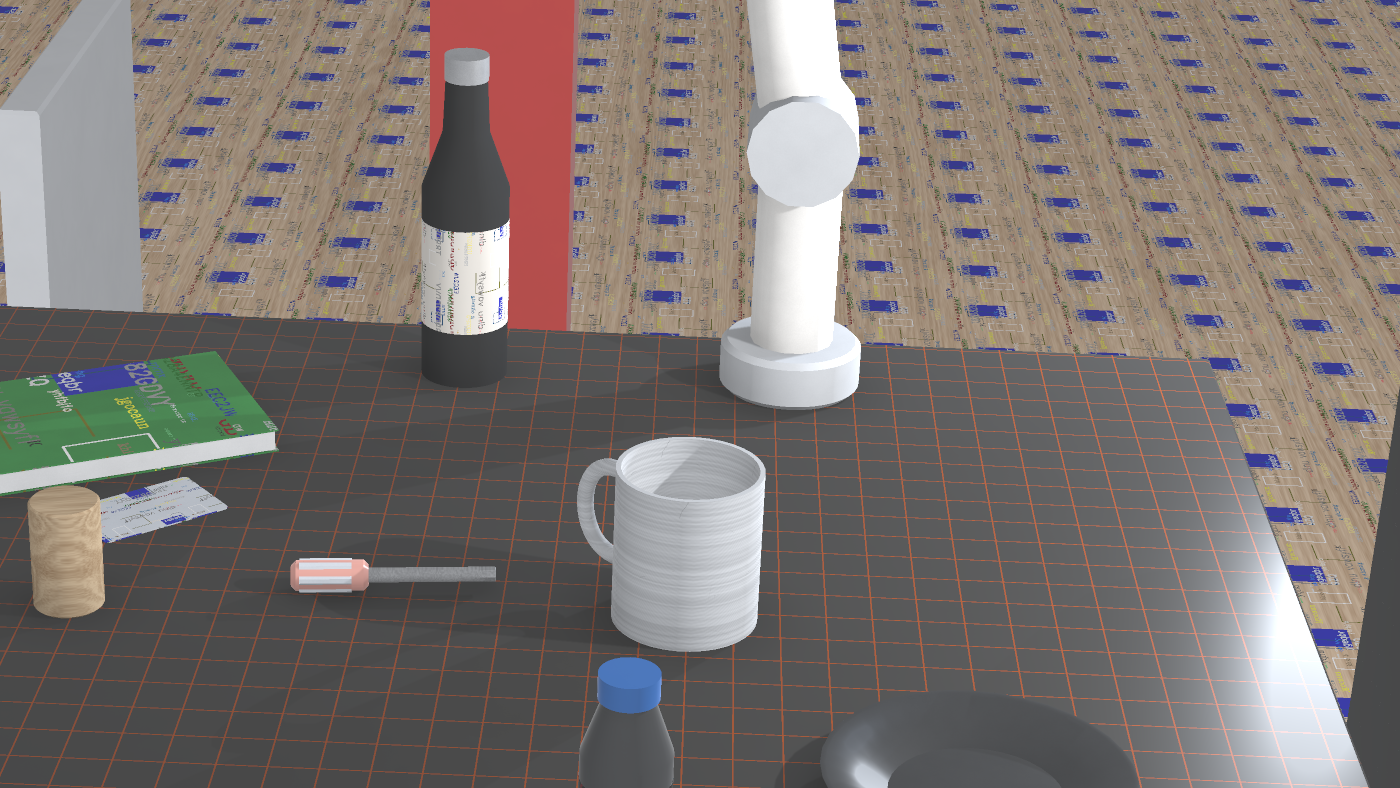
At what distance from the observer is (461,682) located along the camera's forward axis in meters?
1.590

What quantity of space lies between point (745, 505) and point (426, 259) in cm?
41.7

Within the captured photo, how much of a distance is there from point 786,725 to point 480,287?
489 mm

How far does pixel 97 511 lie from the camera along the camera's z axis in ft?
5.335

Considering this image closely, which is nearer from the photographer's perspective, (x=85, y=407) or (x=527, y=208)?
(x=85, y=407)

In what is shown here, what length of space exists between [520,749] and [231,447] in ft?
1.329

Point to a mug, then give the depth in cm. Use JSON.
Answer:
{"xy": [681, 544], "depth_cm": 160.5}

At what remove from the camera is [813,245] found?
6.291 feet

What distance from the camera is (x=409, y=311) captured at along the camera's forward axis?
173.81 inches

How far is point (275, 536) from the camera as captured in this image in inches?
68.61

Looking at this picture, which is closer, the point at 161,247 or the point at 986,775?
the point at 986,775

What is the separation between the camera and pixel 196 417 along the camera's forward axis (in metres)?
1.858

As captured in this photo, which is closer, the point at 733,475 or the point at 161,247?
the point at 733,475

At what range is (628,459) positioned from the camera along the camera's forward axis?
165.0 centimetres

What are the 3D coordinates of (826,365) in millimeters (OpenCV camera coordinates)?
(87, -20, 1938)

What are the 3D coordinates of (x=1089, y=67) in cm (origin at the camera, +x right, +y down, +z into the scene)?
(78.9, -66.2, 573.0)

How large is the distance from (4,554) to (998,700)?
607 millimetres

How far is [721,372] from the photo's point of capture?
1974mm
